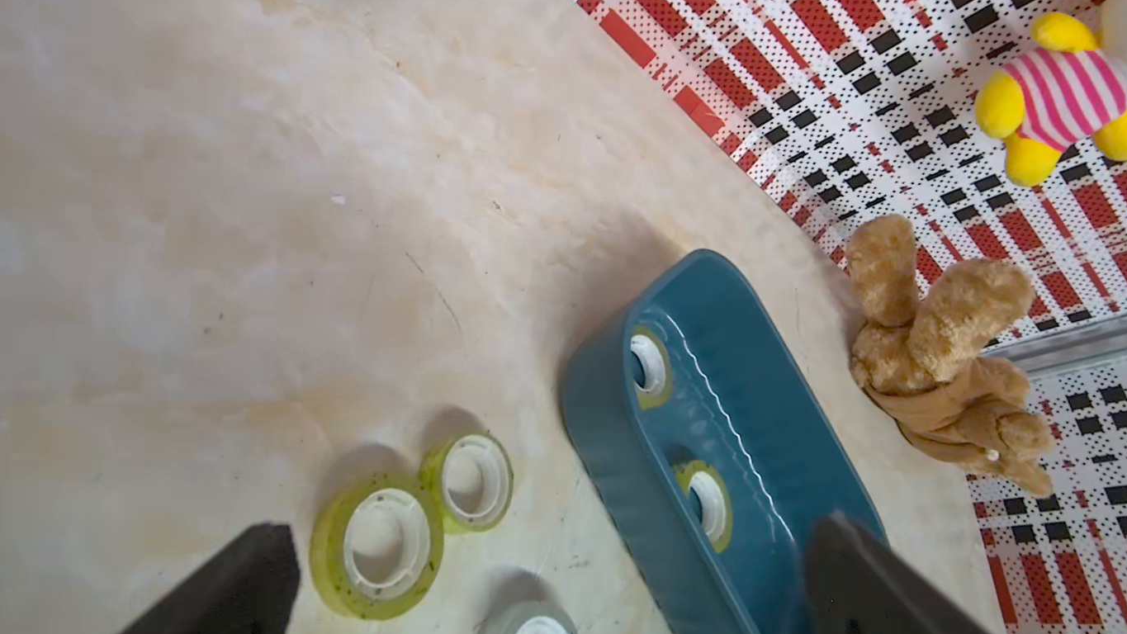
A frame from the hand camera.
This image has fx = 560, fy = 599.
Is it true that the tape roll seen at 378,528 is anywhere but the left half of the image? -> no
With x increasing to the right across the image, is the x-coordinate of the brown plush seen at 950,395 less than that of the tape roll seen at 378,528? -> no
